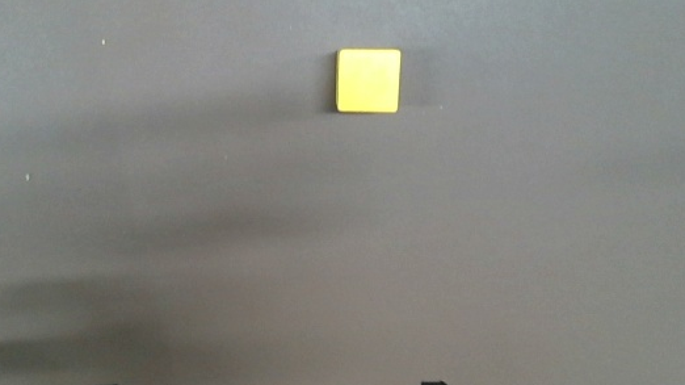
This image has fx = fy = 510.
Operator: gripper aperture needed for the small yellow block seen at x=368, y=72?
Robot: 0.051m wide.
